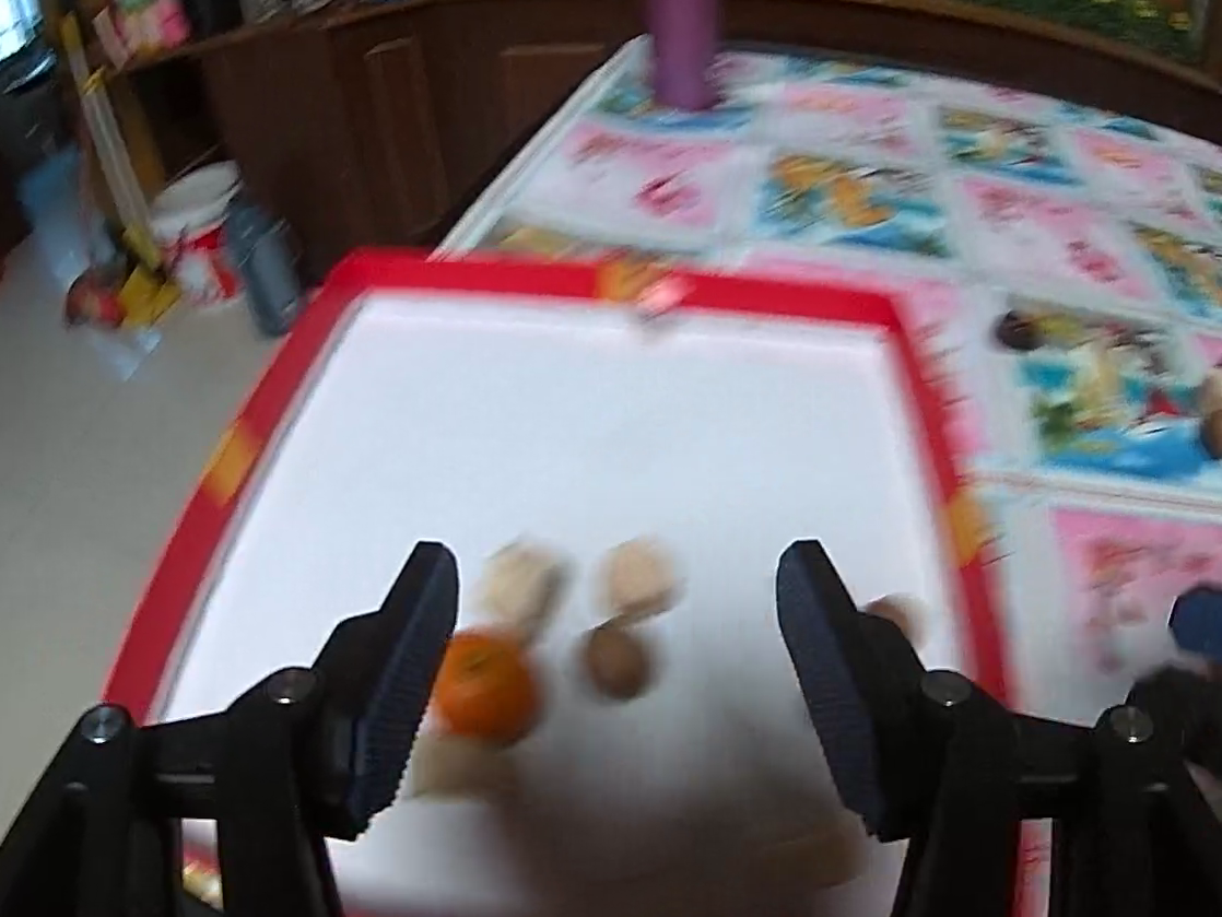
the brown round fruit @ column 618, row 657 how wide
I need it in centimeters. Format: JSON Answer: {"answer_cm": 1.8}
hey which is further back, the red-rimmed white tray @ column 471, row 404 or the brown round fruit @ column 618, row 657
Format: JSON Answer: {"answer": "red-rimmed white tray"}
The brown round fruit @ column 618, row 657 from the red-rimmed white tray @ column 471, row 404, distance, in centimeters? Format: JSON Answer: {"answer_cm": 13.1}
